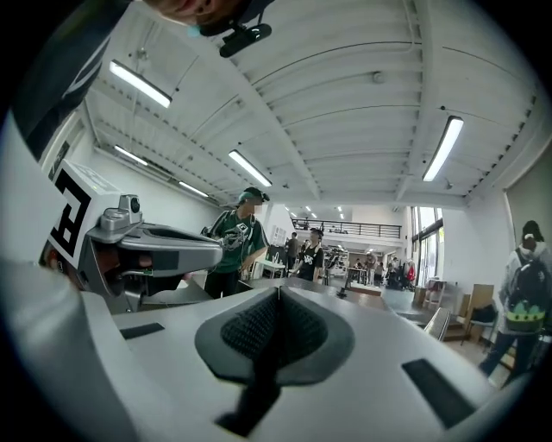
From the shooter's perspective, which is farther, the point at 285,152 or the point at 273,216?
the point at 273,216

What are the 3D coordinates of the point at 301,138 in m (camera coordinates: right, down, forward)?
(0.429, -1.576, 2.221)

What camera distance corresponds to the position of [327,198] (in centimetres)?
392.0

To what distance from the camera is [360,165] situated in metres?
2.465

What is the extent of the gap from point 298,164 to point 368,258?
4.624 m

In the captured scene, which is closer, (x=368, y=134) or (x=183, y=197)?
(x=368, y=134)

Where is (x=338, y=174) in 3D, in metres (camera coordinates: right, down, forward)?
(1.488, -1.163, 2.990)

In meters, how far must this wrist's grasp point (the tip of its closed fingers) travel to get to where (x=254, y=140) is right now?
3.013

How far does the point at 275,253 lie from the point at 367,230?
3567 mm

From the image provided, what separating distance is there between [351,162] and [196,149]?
386.8 cm

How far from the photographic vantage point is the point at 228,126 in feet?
7.146

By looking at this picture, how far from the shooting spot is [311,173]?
3.241 meters

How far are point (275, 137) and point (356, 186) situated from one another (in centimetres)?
252.8

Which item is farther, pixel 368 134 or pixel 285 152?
pixel 285 152

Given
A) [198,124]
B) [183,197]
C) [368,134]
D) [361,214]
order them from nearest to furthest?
[368,134]
[198,124]
[361,214]
[183,197]

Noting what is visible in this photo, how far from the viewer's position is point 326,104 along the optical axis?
4.814 feet

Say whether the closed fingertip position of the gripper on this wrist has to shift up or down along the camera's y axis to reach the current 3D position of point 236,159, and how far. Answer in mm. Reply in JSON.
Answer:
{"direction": "up", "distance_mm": 1382}

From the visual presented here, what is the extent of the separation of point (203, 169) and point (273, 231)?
3490mm

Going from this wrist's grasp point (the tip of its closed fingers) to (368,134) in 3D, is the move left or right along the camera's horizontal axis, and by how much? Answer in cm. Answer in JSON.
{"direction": "right", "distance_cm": 152.5}

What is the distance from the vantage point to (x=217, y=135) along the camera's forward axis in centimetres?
245.9

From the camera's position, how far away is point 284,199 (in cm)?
466.6

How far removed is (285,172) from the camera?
11.153 feet

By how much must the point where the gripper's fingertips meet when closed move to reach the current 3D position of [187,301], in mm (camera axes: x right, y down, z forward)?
(-551, 438, 520)

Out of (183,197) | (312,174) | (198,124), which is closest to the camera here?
(198,124)

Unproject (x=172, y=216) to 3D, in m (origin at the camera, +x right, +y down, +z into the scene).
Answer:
(-4.817, -0.232, 4.923)

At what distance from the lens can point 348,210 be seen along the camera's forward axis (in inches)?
188.45

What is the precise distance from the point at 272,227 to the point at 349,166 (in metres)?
3.431
